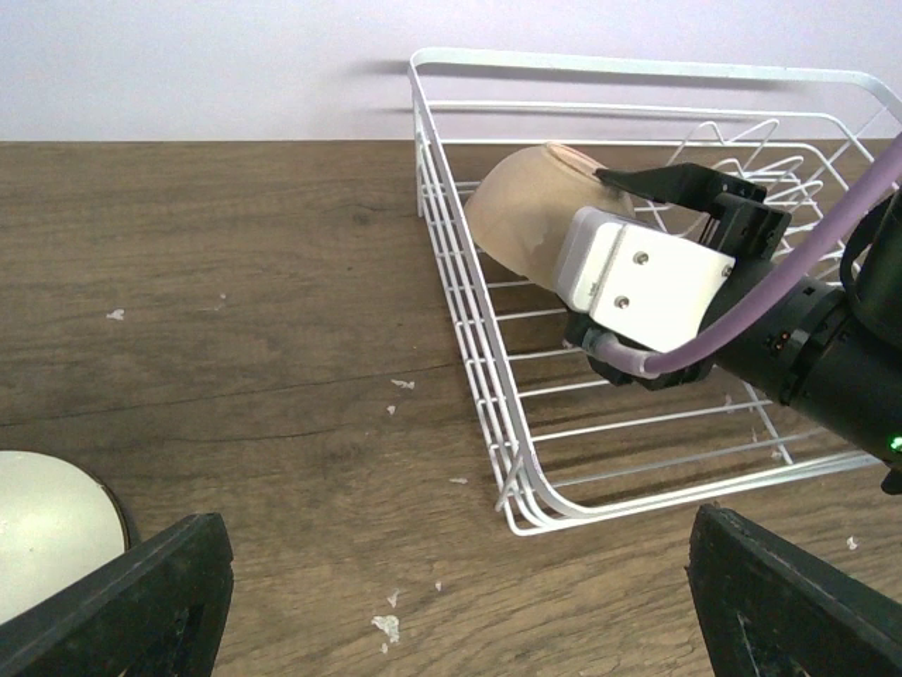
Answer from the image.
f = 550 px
Q1. Horizontal direction for moving the cream bowl at (522, 212) to the pale round dish at (42, 529)? (left/right)
A1. left

Q2. Vertically in the frame, which direction is the pale round dish at (42, 529) from the cream bowl at (522, 212): down or up?
A2. down

